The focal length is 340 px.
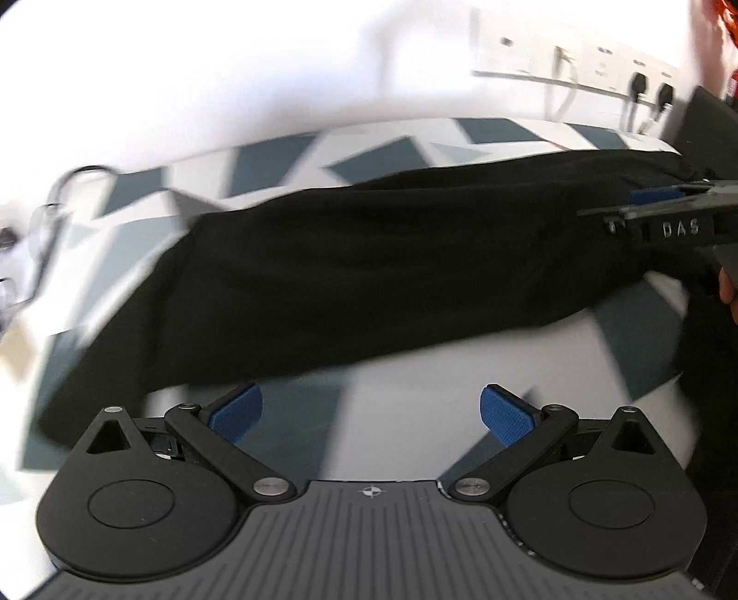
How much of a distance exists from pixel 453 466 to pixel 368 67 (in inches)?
15.01

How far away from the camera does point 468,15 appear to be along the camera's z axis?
271 mm

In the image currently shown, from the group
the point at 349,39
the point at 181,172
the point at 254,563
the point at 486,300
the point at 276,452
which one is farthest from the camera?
the point at 181,172

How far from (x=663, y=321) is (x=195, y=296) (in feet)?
1.118

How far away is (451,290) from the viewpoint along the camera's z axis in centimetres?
21.2

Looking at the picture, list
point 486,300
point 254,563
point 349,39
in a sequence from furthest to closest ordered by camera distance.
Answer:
point 349,39 > point 486,300 > point 254,563

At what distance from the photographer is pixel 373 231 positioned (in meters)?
0.239

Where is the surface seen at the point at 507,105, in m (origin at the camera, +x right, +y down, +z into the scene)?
(0.177, -0.257, 0.367)

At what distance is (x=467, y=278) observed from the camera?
8.47 inches

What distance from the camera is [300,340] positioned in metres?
0.198

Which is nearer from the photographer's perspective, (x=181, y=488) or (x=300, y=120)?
(x=181, y=488)

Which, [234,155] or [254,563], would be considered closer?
[254,563]

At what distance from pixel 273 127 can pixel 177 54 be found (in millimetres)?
152

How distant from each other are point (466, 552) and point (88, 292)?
34.5 centimetres

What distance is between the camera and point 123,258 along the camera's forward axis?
0.859 feet

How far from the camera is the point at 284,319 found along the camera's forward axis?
207 millimetres

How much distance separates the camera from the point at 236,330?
0.668 ft

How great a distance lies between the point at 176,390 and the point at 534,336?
220 millimetres

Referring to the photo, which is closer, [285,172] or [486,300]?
[486,300]

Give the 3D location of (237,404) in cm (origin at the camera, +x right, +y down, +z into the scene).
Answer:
(-4.6, 3.4, 11.2)

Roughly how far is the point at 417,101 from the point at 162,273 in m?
0.332

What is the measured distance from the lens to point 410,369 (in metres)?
0.186

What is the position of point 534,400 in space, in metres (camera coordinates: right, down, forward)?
(0.090, 0.052, 0.169)
